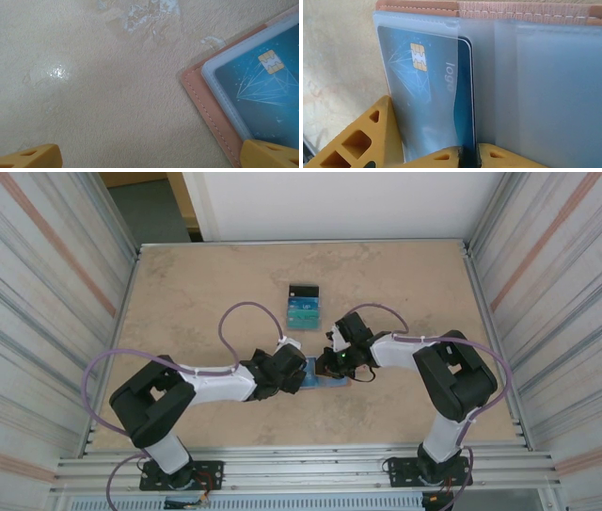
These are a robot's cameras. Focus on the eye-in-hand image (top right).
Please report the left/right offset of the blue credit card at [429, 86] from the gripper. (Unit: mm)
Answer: 17 to the left
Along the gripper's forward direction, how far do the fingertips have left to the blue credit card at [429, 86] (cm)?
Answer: 1.4
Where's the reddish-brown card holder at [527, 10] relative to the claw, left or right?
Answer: right
